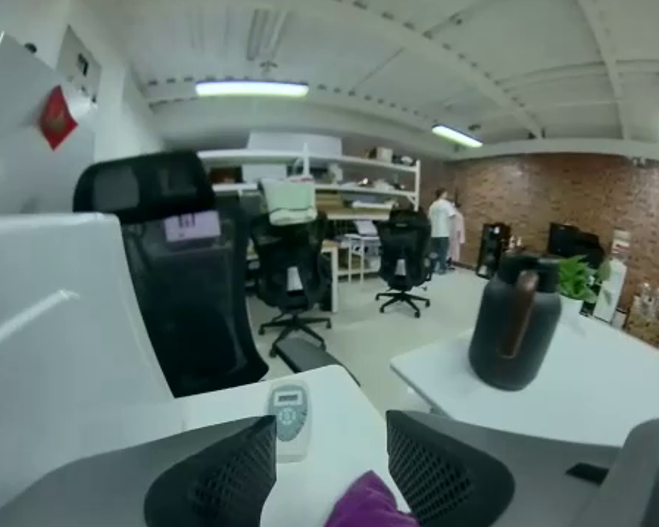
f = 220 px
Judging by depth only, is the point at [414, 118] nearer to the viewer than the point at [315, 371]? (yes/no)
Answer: no
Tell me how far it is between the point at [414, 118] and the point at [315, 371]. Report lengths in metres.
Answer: 4.54 m
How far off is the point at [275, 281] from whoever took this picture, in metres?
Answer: 1.52 m
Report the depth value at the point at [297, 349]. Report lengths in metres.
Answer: 0.47 m
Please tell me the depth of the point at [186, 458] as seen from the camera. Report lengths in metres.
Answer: 0.04 m
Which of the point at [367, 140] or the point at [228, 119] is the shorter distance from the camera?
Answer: the point at [228, 119]
